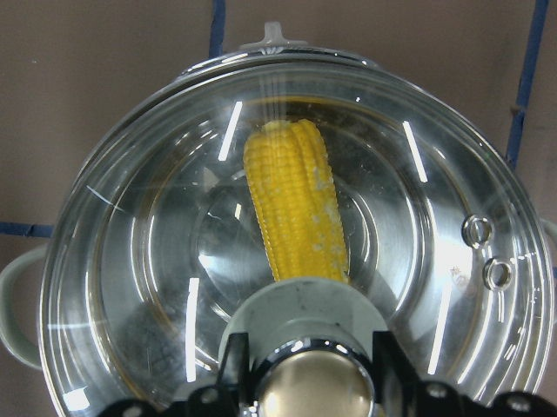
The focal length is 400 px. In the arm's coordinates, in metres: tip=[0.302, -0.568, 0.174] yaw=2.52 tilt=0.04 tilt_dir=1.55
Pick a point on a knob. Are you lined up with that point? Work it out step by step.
Knob: pixel (314, 387)
Going straight down, the gripper lands at: (310, 356)
Offset right in the picture ≈ -0.002 m
Offset up in the picture ≈ 0.002 m
Picture right, in the arm's axes = (cos(yaw), sin(yaw)) = (cos(2.52), sin(2.52)) = (-0.813, 0.582)
Picture up, in the arm's axes = (-sin(yaw), cos(yaw)) = (-0.582, -0.813)
Move = offset right × picture right + offset up × picture up = -0.002 × (-0.813, 0.582) + 0.002 × (-0.582, -0.813) = (0.000, -0.003) m
Target = tip + move = (0.302, -0.568) + (0.000, -0.003) = (0.302, -0.571) m
Distance to move = √(0.000² + (-0.003)²) = 0.003 m
Lined up (within 0.02 m)? 0.003 < 0.02, so yes
